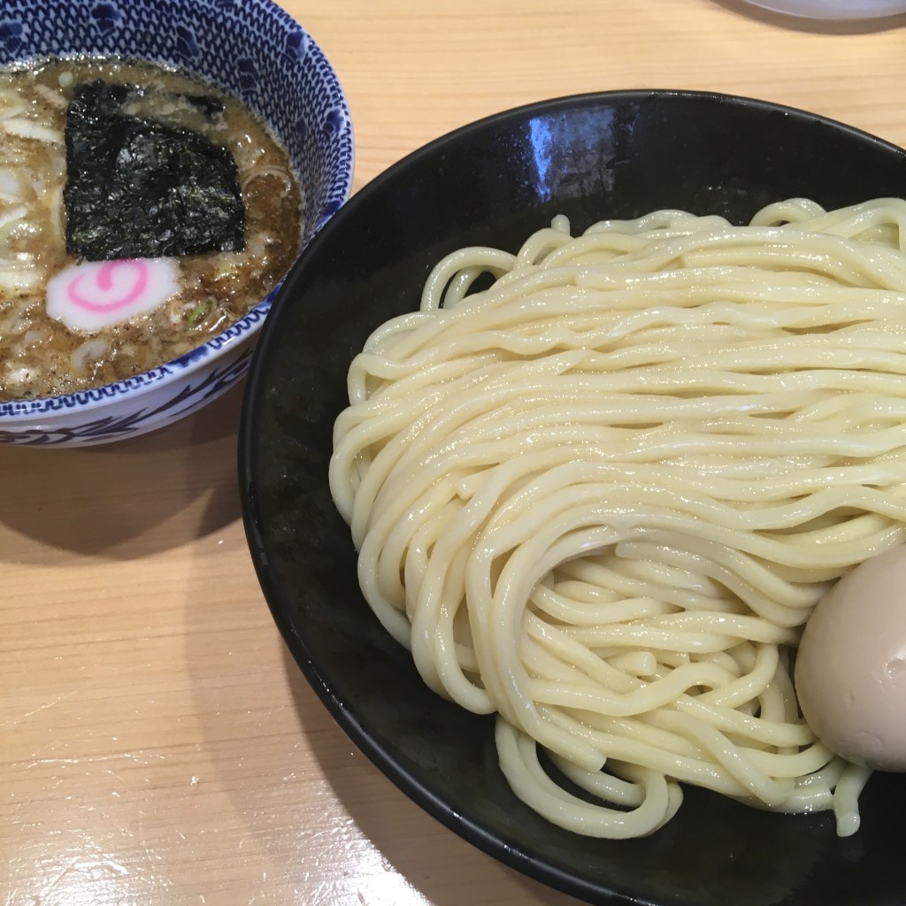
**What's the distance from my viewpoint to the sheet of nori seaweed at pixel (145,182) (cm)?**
34.7 centimetres or so.

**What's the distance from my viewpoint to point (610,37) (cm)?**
44.9 centimetres or so.

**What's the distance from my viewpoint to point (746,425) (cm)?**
30.1 centimetres or so.

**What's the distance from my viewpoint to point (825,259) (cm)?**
32.1 centimetres or so.

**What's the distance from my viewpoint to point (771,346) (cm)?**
30.7 centimetres or so.

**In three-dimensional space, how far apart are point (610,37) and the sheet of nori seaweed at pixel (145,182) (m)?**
Looks like 0.196 metres.

